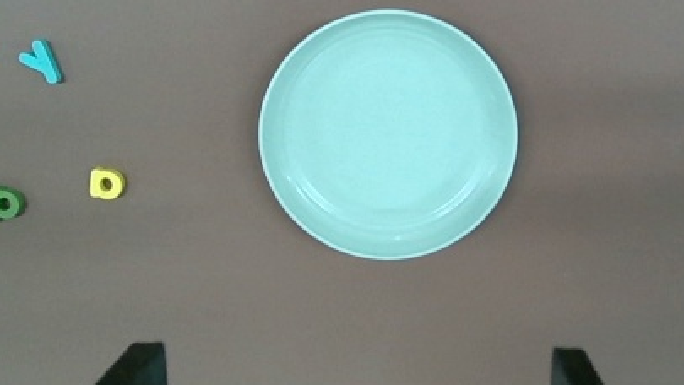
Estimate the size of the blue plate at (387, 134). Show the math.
Physical size ~ 19.8 cm
Opposite edges: (298, 45), (476, 223)
Size in pixels = sqrt((476 - 298)**2 + (223 - 45)**2) = 252 px
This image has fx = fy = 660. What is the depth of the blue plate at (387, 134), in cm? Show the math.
Depth = focal length * physical size / size in pixels = 660 * 19.8 / 252 = 51.9 cm
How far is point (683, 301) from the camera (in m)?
0.57
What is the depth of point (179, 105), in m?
0.52
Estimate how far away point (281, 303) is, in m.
0.56
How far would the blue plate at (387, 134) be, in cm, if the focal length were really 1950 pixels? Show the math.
Depth = focal length * physical size / size in pixels = 1950 * 19.8 / 252 = 153.2 cm
